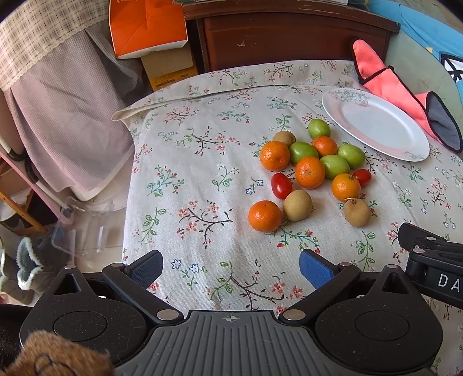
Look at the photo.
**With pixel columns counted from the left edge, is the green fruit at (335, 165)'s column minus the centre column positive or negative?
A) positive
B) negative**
A)

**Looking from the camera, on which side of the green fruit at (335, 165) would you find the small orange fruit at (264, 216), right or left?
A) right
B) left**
B)

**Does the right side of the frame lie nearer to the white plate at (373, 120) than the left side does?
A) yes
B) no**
A)

